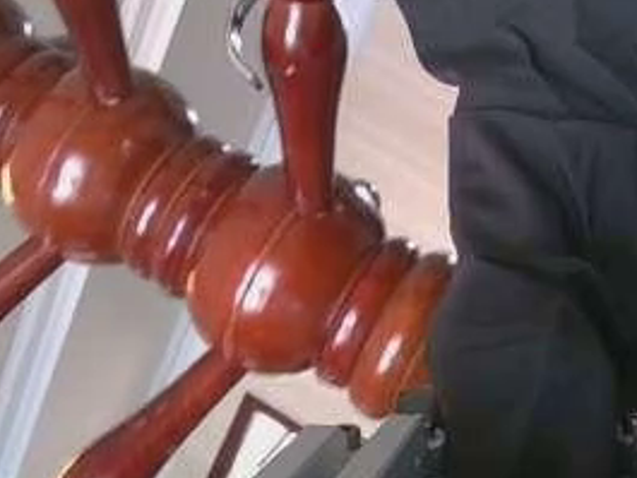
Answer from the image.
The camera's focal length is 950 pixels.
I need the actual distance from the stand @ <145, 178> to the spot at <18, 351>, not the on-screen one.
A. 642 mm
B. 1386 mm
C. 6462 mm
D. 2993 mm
D.

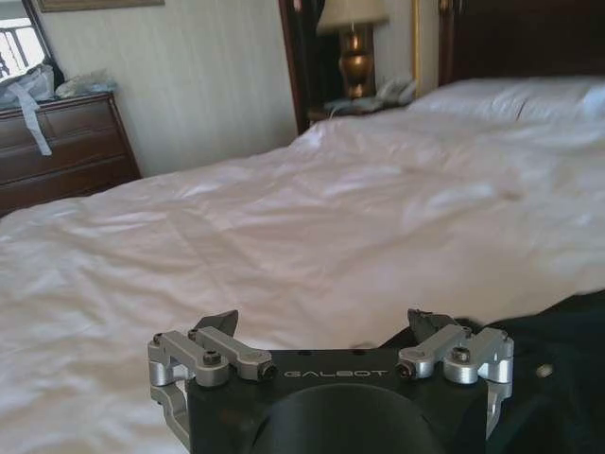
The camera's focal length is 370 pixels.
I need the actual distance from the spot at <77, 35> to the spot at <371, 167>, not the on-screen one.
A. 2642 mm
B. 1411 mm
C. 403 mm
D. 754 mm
A.

